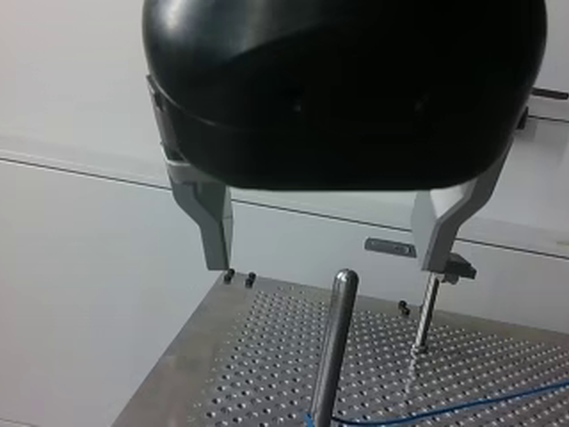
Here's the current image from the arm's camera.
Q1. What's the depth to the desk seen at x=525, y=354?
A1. 636 mm

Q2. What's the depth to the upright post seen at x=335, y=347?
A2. 261 mm

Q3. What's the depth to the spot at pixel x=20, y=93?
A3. 1476 mm

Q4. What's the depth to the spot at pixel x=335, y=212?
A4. 1198 mm

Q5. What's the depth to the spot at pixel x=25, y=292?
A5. 1286 mm

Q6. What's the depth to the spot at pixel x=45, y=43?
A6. 1450 mm

